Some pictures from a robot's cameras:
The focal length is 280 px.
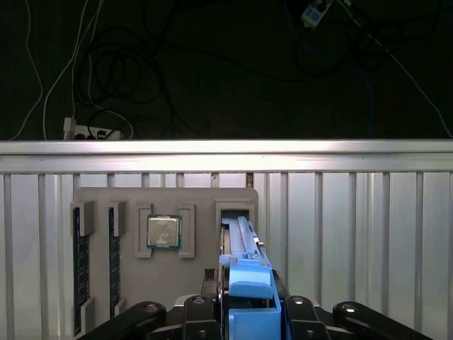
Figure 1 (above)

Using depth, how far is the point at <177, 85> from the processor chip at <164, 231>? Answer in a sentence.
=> The actual distance between the point at <177, 85> and the processor chip at <164, 231> is close to 948 millimetres.
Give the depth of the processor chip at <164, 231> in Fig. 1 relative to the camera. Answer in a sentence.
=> The depth of the processor chip at <164, 231> in Fig. 1 is 301 millimetres.
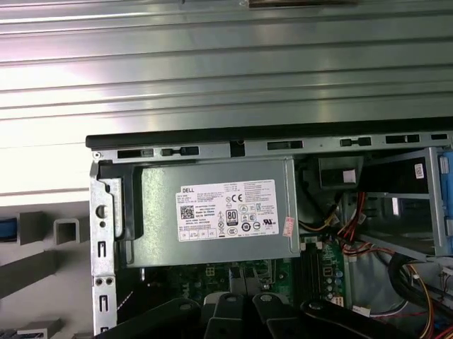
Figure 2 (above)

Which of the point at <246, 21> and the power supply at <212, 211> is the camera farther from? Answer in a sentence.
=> In this photo, of the point at <246, 21> and the power supply at <212, 211>, the more distant one is the point at <246, 21>.
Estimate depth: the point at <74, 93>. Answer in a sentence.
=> The point at <74, 93> appears at a camera distance of 380 millimetres.
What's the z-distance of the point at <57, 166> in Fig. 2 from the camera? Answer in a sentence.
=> The point at <57, 166> in Fig. 2 sits 374 millimetres from the camera.
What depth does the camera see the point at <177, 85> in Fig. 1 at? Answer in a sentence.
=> The camera is separated from the point at <177, 85> in Fig. 1 by 1140 millimetres.
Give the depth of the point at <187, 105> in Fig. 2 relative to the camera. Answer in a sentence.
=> The camera is separated from the point at <187, 105> in Fig. 2 by 382 millimetres.
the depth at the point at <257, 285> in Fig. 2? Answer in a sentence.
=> The point at <257, 285> in Fig. 2 appears at a camera distance of 138 millimetres.
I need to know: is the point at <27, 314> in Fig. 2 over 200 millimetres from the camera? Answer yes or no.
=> Yes.
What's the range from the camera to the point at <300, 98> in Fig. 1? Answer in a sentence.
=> From where the picture was taken, the point at <300, 98> in Fig. 1 is about 1153 millimetres away.
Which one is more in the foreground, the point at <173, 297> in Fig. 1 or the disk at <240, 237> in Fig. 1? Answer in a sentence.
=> Between the point at <173, 297> in Fig. 1 and the disk at <240, 237> in Fig. 1, the one that comes first in depth is the disk at <240, 237> in Fig. 1.
